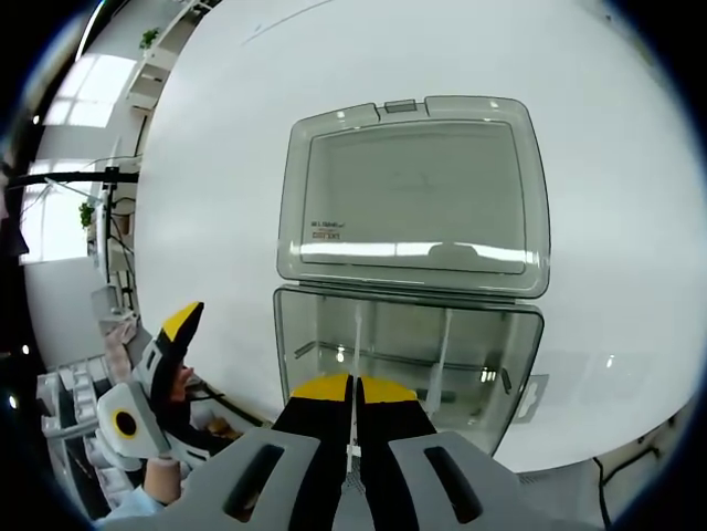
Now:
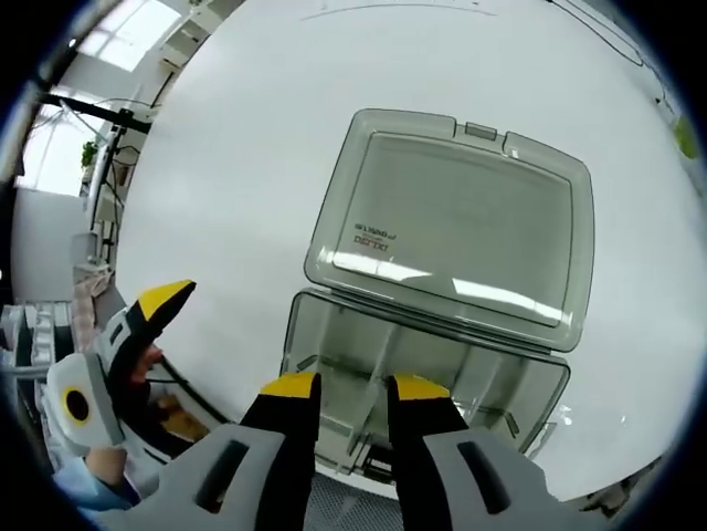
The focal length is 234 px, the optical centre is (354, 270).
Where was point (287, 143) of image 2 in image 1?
[252, 163]
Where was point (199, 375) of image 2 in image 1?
[229, 386]
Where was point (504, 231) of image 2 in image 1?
[444, 193]
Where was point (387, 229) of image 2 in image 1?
[337, 220]
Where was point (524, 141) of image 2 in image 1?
[446, 100]
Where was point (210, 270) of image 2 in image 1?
[214, 287]
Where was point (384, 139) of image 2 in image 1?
[326, 139]
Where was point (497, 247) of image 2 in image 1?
[440, 210]
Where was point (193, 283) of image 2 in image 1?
[202, 303]
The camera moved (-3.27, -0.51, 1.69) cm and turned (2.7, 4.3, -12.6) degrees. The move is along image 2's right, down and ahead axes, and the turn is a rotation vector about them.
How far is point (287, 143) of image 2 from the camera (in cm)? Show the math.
Match in image 1: (252, 163)
Lens distortion: too large to triangulate
Estimated depth ≈ 18.3 cm
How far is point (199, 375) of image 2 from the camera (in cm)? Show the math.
Match in image 1: (229, 386)
Lens distortion: too large to triangulate
Estimated depth ≈ 22.5 cm
